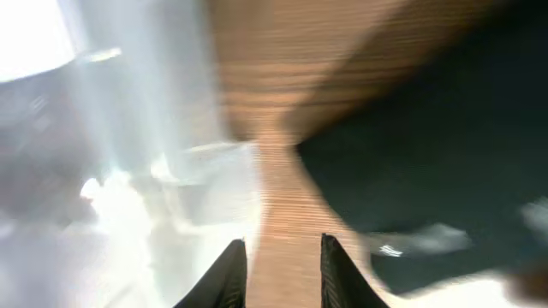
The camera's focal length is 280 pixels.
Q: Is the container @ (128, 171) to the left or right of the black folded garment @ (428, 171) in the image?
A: Left.
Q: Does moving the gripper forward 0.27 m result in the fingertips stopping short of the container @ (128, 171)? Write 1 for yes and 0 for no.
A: 0
